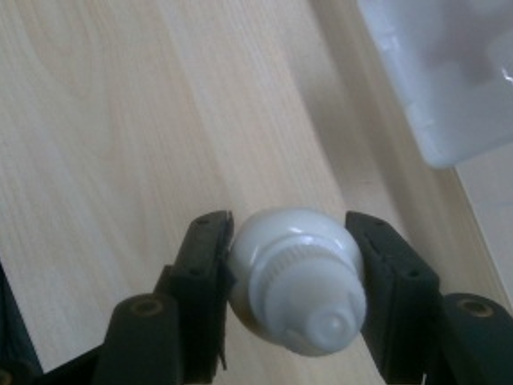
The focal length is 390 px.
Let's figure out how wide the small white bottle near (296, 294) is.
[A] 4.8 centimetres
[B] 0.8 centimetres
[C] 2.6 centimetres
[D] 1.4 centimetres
C
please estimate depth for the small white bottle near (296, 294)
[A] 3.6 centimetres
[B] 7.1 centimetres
B
